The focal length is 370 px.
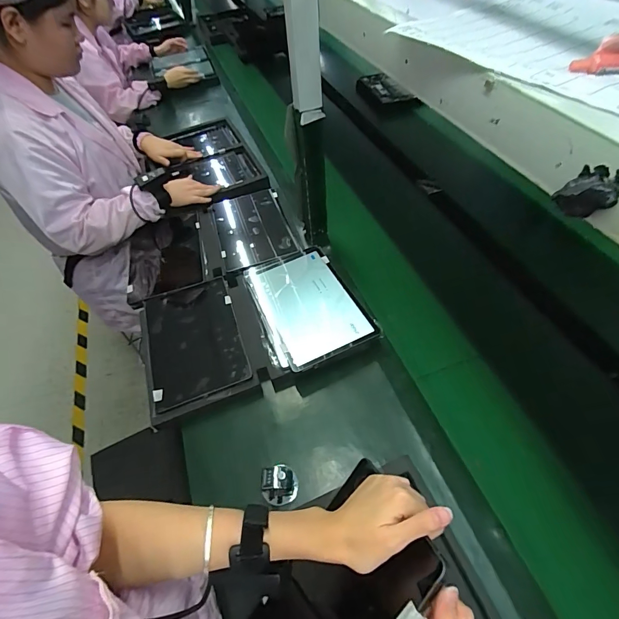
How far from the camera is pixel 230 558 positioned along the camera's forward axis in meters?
0.33

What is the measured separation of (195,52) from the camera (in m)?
1.84

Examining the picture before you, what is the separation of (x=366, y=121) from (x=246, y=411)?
3.705 feet

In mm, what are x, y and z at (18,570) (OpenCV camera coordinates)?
(-150, 135, 193)

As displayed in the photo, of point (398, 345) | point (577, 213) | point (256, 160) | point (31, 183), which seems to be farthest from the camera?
point (256, 160)

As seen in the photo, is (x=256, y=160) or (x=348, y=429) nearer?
(x=348, y=429)

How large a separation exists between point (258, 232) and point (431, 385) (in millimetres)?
508

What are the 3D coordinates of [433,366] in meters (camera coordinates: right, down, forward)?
(0.220, 0.101, 0.663)

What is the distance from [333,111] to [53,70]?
0.85 metres

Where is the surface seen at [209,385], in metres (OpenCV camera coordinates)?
(-0.169, 0.128, 0.629)

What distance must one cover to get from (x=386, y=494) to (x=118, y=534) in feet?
0.77

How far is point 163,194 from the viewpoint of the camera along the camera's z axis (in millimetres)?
917

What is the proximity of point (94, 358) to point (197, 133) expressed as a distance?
105.0 cm

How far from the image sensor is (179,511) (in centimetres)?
34.6

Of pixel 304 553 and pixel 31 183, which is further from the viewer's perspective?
pixel 31 183

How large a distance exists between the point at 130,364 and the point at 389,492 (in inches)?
59.01

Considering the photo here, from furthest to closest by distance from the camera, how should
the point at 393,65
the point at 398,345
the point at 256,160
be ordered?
the point at 256,160
the point at 398,345
the point at 393,65

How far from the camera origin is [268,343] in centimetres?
66.9

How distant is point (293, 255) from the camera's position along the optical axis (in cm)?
80.0

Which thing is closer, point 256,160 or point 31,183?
point 31,183

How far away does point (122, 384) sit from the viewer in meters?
1.54

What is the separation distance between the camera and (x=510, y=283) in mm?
761

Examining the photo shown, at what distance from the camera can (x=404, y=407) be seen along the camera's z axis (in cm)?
60.1
